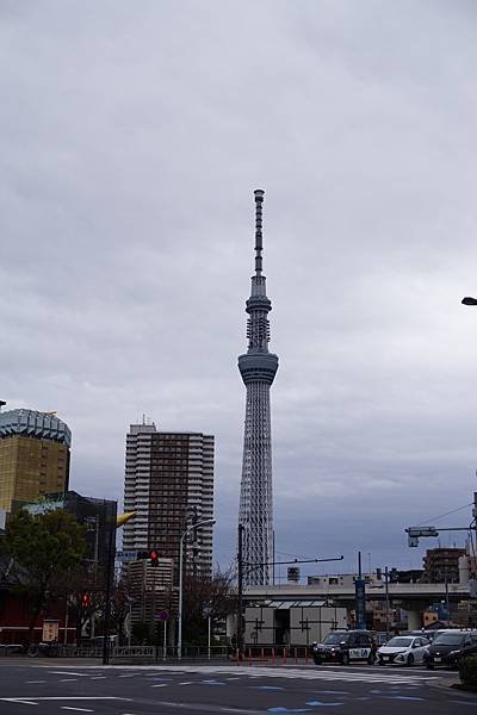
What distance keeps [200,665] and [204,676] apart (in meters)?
11.5

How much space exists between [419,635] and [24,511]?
26867 mm

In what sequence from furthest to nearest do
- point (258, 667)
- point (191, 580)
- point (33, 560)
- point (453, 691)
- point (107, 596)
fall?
point (191, 580)
point (33, 560)
point (107, 596)
point (258, 667)
point (453, 691)

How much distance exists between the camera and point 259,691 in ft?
78.6

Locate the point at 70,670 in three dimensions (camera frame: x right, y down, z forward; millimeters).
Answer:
(-6474, 12096, 34969)

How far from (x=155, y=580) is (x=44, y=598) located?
20569 mm

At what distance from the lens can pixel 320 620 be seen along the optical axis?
76.4m

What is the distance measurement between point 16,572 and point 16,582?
945 millimetres

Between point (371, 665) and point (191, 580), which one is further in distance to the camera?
point (191, 580)

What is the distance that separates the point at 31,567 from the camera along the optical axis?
57.3m

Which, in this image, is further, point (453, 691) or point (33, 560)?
point (33, 560)

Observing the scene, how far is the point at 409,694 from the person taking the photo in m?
23.8

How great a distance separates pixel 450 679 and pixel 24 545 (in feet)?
106

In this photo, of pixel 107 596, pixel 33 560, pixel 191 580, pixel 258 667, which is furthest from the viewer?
pixel 191 580

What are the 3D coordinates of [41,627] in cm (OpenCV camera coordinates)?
(-1423, 1947, 6525)

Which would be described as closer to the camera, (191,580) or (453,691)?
(453,691)

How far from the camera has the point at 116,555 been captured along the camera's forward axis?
154ft

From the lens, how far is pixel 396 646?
41375mm

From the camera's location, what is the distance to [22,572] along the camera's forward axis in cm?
6128

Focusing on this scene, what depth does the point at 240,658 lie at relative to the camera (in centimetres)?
5316

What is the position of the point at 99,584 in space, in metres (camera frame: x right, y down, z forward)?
(-11.36, 18.58, 74.00)

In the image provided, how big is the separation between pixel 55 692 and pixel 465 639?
21210 mm

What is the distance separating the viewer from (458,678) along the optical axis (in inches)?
1183
